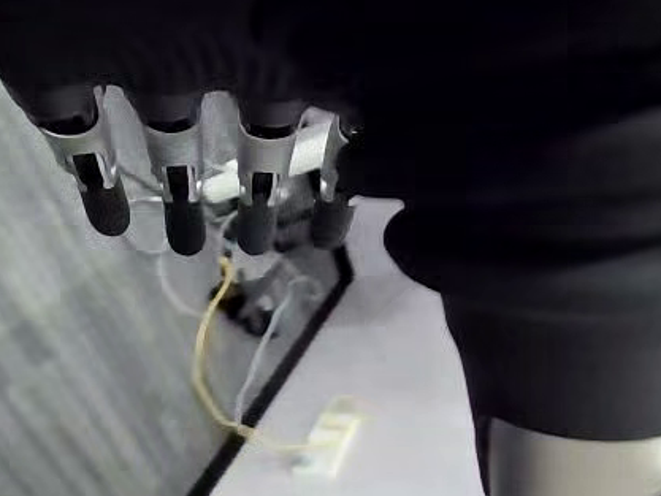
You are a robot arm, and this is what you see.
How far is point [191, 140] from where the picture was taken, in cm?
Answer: 15.4 cm
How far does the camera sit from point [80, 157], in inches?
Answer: 5.4 in
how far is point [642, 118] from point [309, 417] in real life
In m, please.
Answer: 0.912 m
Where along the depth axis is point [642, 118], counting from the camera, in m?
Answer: 0.049 m
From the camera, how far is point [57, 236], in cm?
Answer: 67.6 cm
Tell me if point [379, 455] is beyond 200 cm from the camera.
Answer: no
